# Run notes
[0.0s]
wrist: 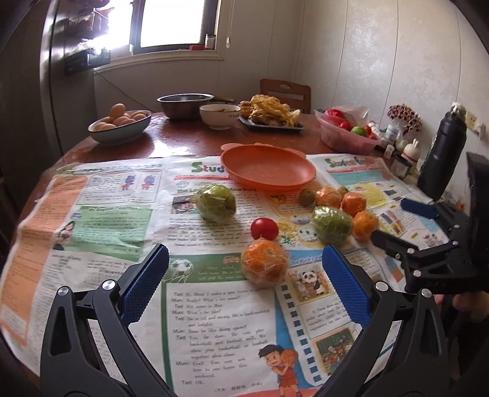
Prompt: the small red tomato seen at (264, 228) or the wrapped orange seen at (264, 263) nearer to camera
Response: the wrapped orange

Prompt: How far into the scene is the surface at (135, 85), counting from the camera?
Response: 93.8cm

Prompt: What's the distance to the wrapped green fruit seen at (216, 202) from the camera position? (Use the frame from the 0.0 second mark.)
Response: 19.9cm

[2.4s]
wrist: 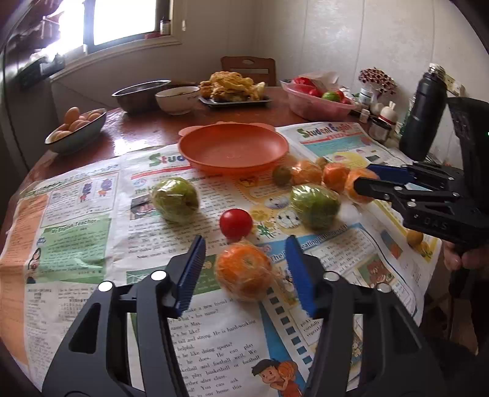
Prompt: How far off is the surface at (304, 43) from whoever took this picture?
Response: 85.2cm

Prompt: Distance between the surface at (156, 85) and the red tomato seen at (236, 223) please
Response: 58.6cm

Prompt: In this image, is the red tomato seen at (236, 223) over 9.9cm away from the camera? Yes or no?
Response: yes

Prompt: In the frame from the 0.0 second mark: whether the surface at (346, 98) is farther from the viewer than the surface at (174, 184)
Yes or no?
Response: yes

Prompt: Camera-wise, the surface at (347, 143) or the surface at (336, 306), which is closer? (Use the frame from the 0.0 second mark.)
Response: the surface at (336, 306)

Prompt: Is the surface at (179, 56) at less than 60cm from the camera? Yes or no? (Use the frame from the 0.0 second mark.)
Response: no

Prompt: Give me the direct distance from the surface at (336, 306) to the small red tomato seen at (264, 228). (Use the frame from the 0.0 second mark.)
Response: 11.0cm

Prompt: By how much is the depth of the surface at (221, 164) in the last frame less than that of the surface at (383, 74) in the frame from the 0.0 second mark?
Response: 39.7cm

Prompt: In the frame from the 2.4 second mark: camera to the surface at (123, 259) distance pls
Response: 14.0cm

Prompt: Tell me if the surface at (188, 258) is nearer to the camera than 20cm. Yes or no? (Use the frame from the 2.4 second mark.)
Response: yes

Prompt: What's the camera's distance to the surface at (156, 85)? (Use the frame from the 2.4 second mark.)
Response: 49.6cm

